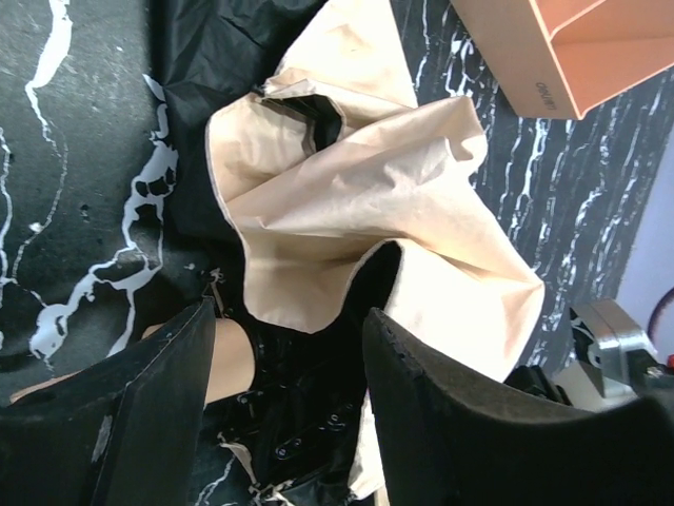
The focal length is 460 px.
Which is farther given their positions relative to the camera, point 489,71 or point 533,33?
point 489,71

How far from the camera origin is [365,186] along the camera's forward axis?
16.7cm

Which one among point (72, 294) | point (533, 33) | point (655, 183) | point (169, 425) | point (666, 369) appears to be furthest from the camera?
point (655, 183)

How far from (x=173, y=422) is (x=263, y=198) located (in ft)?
0.309

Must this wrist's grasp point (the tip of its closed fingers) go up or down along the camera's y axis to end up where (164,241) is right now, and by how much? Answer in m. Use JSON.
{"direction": "up", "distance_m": 0.024}

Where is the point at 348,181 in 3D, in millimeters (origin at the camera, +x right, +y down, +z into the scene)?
(4, -26, 170)

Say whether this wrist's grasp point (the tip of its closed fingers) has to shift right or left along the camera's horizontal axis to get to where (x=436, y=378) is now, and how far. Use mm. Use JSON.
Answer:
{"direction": "right", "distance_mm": 36}

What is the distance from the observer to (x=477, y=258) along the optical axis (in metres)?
0.190

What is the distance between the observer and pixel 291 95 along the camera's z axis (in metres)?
0.182

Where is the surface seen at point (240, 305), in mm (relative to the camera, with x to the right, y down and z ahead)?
(-42, 23, 195)

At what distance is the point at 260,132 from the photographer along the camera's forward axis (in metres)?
0.187

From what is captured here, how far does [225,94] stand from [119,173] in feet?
0.171

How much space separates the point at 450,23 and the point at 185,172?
18.4 cm

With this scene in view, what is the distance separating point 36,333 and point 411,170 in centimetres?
14.5

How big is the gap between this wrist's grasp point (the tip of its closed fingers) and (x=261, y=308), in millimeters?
25

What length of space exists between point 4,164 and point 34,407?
0.333 feet

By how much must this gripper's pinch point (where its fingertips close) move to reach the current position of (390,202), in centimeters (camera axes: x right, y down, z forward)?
(3.6, -3.7, 1.6)

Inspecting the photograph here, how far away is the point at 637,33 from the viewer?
31.1cm

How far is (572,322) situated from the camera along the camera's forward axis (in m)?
0.278

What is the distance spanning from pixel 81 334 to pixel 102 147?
69 mm

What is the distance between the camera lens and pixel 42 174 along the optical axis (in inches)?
5.44

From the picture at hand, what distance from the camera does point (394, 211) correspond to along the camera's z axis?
0.165 m

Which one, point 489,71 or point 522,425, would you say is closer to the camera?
point 522,425

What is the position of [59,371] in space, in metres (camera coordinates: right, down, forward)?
(-0.103, 0.044, 0.158)

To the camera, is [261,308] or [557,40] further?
[557,40]

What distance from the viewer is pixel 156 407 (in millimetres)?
86

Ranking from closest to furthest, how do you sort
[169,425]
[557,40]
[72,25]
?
[169,425]
[72,25]
[557,40]
